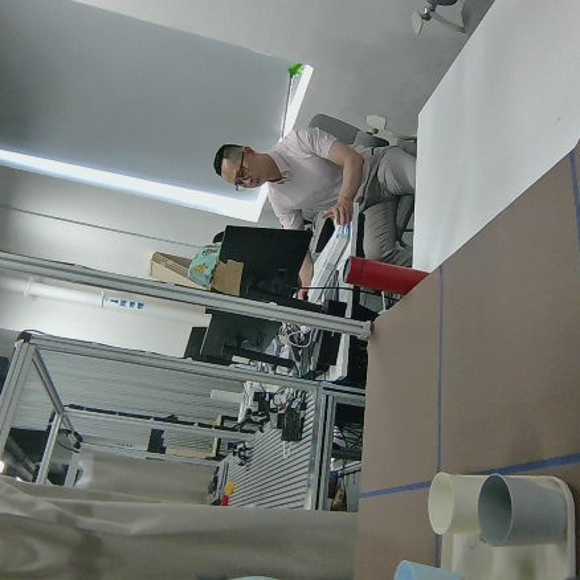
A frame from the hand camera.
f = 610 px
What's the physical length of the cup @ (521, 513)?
10 centimeters
